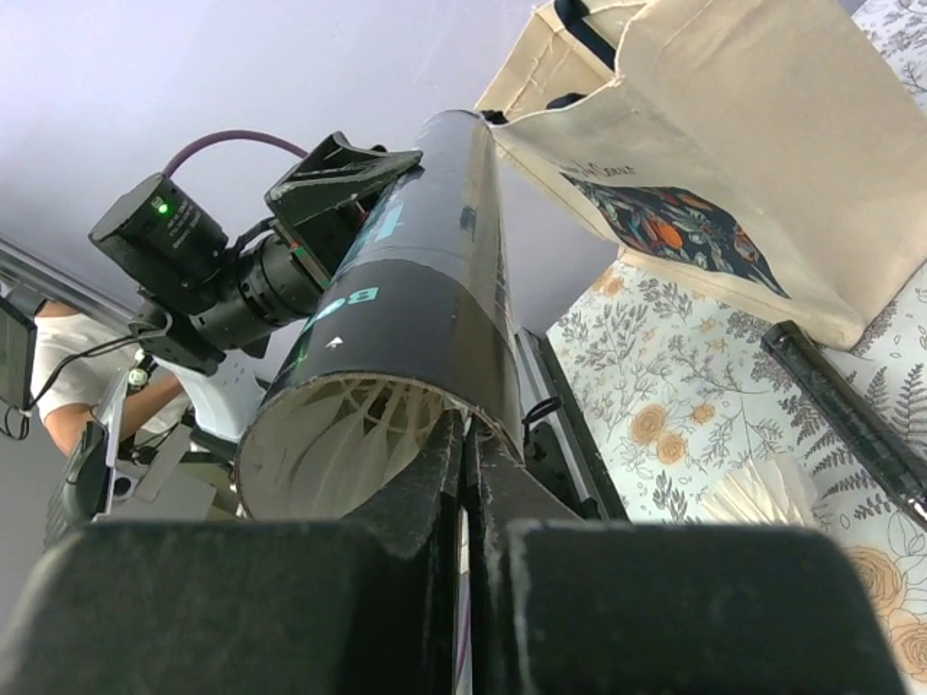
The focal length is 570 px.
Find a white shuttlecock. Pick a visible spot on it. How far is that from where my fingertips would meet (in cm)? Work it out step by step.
Where the fingertips would meet: at (462, 427), depth ≈ 14.9 cm
White shuttlecock: at (771, 491), depth ≈ 32.8 cm
Ahead = object depth - fingertip depth = 32.8 - 14.9 = 17.9 cm
Right of the fingertips ≈ 17.8 cm
Down from the fingertips ≈ 6.1 cm
Straight-line distance = √(ahead² + right² + down²) = √(17.9² + 17.8² + 6.1²) = 26.0 cm
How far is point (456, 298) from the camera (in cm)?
15.7
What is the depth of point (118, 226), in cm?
31.9
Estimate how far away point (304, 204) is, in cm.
29.2
